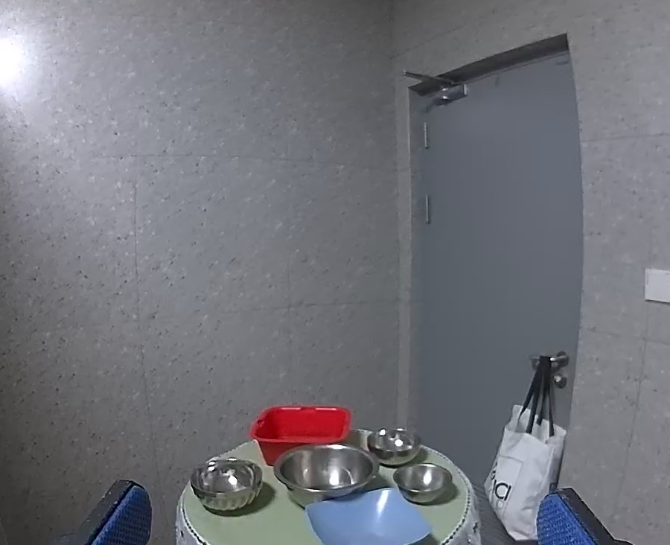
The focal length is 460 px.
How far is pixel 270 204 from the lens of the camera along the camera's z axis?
1.678 meters

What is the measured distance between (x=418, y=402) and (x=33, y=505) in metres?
1.660

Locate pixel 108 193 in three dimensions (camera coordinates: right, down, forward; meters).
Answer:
(-0.713, -0.269, 1.326)

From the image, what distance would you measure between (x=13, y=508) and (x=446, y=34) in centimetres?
239.4

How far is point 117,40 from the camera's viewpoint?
4.242 feet

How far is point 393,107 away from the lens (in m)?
2.027

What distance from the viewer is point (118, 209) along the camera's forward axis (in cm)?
135.0

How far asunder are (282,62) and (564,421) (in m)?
1.690

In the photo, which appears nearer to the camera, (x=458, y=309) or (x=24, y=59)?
(x=24, y=59)

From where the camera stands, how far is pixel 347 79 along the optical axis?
1.856 m

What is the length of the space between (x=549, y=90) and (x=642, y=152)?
0.424 metres

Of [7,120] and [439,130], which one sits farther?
[439,130]

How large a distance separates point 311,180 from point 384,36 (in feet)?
2.760

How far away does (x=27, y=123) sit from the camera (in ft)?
3.758

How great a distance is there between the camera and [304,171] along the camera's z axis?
1.758m

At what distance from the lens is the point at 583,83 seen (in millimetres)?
1282

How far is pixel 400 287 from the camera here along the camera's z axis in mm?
2078

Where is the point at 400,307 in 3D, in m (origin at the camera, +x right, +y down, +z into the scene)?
(0.297, 0.156, 2.086)

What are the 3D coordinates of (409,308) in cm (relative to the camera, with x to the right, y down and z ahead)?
(33.2, 15.9, 205.1)

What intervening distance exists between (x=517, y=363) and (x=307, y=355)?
2.670 ft
